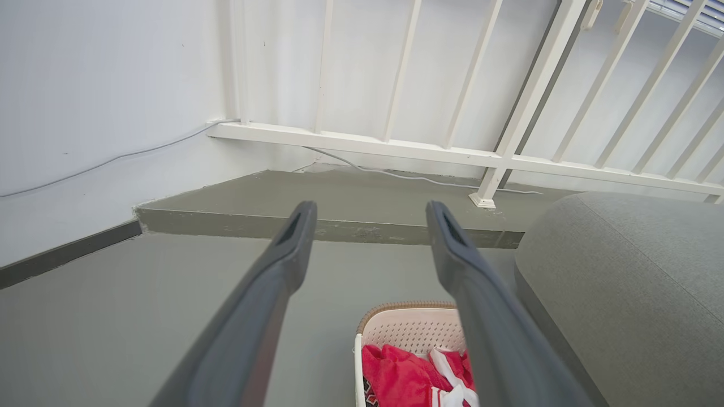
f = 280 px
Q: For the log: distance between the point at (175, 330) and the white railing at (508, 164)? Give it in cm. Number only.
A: 97.0
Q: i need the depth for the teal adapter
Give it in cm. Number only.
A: No teal adapter in this image.
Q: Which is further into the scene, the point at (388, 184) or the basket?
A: point at (388, 184)
